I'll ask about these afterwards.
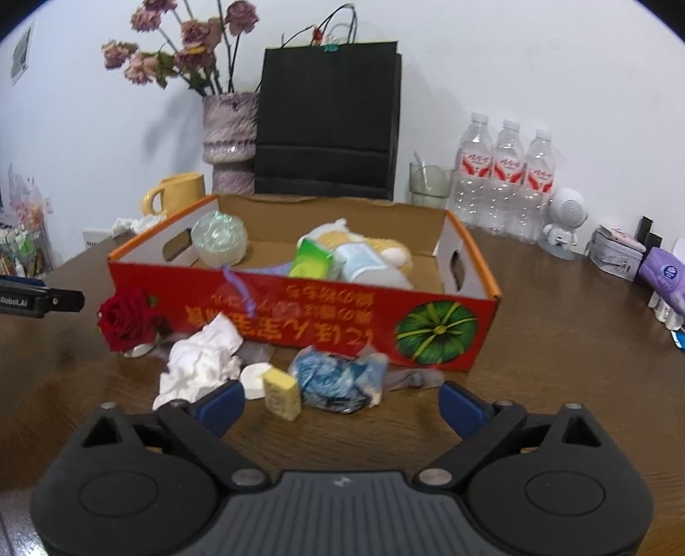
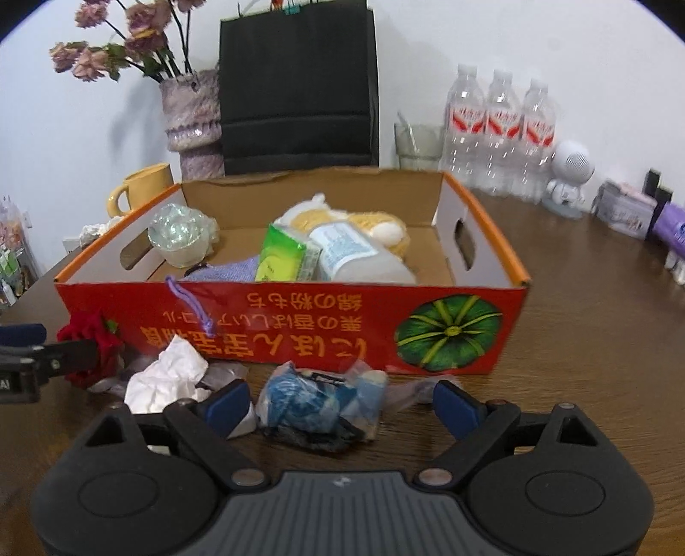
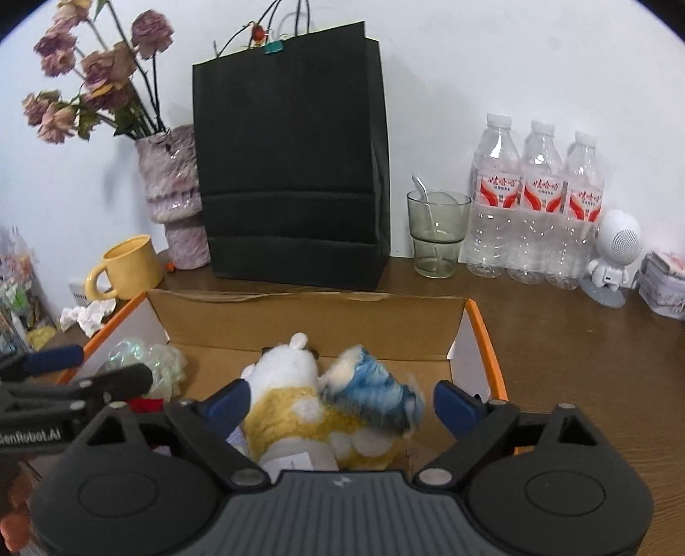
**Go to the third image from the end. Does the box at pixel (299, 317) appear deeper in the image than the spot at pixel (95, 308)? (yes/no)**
no

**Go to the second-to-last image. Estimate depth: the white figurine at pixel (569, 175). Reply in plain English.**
403 millimeters or so.

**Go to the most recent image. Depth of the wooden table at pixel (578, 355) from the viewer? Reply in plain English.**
275 millimeters.

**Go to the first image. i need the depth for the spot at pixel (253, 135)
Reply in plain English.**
Depth: 552 millimeters.

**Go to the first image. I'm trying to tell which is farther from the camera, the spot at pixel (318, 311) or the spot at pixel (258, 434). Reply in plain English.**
the spot at pixel (318, 311)

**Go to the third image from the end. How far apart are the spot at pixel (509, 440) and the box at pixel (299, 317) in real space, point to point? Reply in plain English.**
Roughly 177 millimeters.

